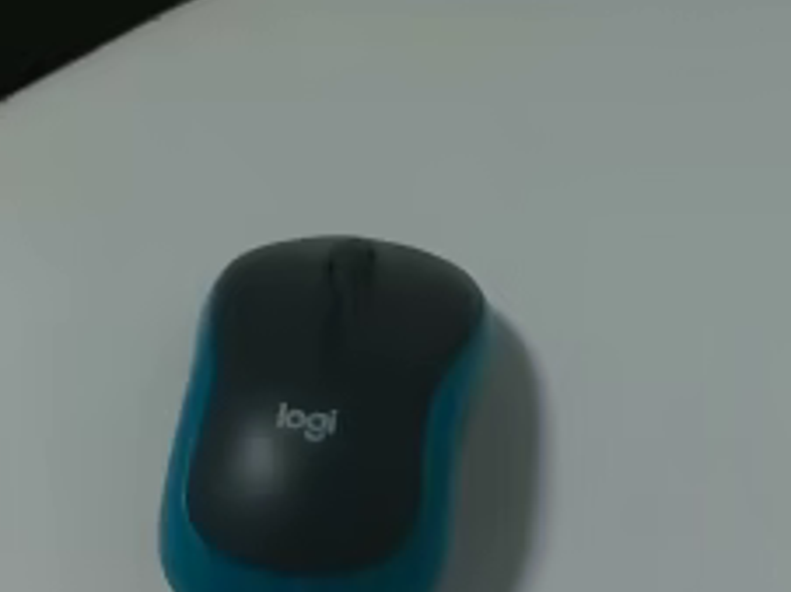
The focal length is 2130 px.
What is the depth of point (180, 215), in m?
0.47
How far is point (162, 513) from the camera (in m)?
0.40
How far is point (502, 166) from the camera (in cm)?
48.3
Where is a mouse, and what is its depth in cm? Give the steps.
Location: (320, 453)
Edges: (179, 426), (455, 475)
Apparent size = √((455 − 179)² + (475 − 426)²) = 280 px
True size ≈ 5.2 cm
Distance from the camera = focal length × true size ÷ apparent size = 2130 × 5.2 ÷ 280 = 39.6 cm
